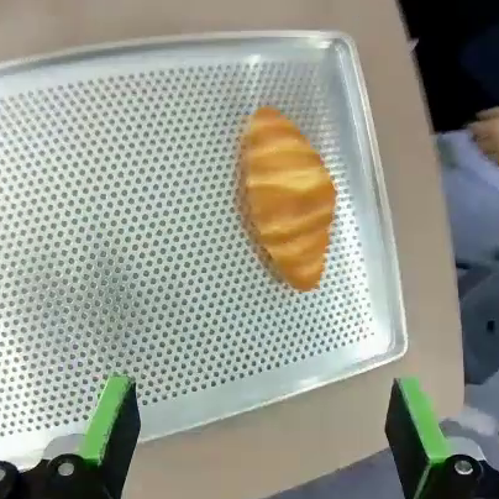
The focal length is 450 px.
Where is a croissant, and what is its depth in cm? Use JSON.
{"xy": [287, 192], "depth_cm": 31.8}
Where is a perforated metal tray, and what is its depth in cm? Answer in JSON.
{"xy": [75, 246], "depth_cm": 31.2}
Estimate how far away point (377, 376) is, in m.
0.406
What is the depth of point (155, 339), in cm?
33.3
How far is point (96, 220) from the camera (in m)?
0.317
